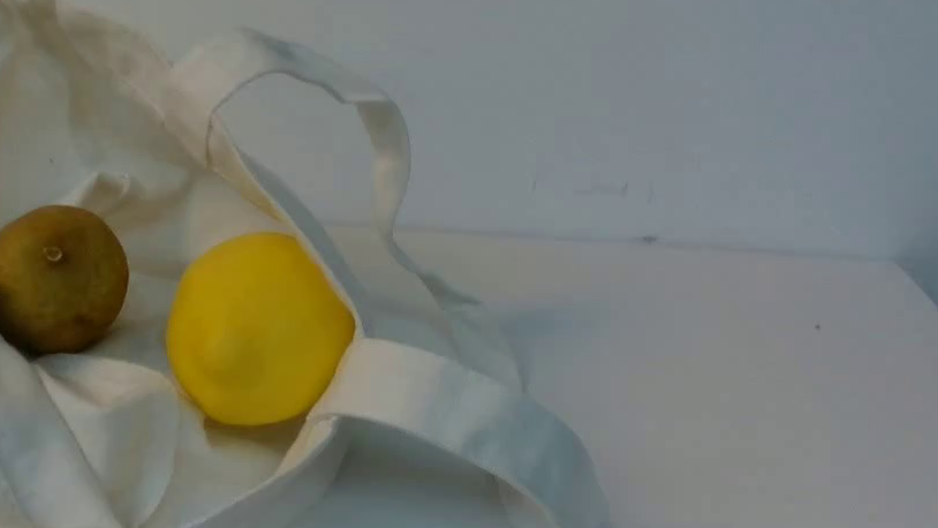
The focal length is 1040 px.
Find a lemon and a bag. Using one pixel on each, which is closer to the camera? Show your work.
Lemon: pixel (257, 316), depth ≈ 33.7 cm
Bag: pixel (32, 111), depth ≈ 43.6 cm
Compare the depths: 33.7 < 43.6
Answer: lemon
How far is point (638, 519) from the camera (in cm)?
38.6
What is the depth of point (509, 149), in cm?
55.5
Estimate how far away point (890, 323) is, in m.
0.522
